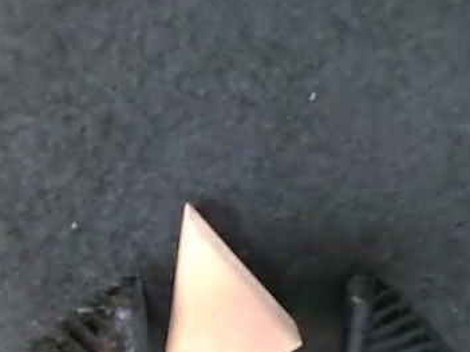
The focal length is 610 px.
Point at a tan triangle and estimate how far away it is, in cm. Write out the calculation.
Position in the image: (230, 328)
Opposite edges: (172, 316), (297, 332)
Apparent size = √((297 − 172)² + (332 − 316)²) = 126 px
Physical size ≈ 2.3 cm
Depth = focal length × physical size / apparent size = 610 × 2.3 / 126 = 11.1 cm
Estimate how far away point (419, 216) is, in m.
0.109
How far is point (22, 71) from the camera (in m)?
0.098
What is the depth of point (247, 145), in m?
0.103
